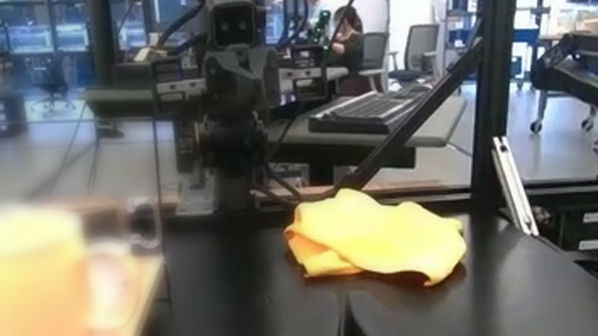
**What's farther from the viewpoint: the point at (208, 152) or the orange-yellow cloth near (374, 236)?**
point at (208, 152)

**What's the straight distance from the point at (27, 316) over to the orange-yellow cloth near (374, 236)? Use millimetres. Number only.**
369

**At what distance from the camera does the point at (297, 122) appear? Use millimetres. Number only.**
1088

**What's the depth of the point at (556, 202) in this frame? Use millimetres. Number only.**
784

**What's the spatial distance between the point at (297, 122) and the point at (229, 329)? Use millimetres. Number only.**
670

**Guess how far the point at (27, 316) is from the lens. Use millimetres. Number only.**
301

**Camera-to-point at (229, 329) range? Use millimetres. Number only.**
459

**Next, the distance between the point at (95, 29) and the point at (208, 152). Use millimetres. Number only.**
601

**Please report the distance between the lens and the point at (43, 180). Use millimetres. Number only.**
3558

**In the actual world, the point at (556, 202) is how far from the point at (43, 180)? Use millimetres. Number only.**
3443

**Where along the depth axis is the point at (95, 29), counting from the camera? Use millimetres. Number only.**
1177

